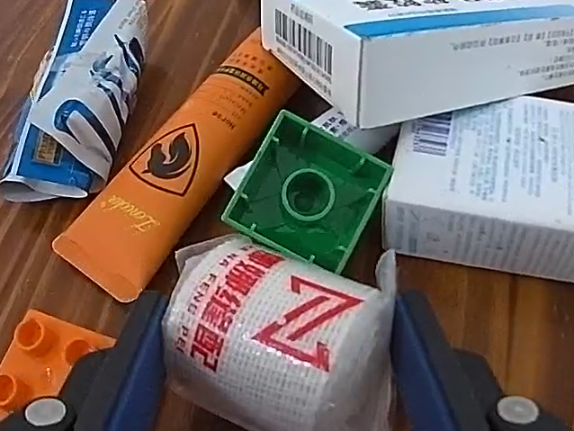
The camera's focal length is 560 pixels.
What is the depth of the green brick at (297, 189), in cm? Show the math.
Actual size ≈ 3.2 cm
Edges: (251, 165), (366, 225)
Size in the image = sqrt((366 - 251)^2 + (225 - 165)^2) = 130 px
Depth = focal length * actual size / size in the image = 560 * 3.2 / 130 = 13.8 cm
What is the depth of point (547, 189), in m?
0.12
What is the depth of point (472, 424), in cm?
7.1
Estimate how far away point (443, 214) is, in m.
0.13
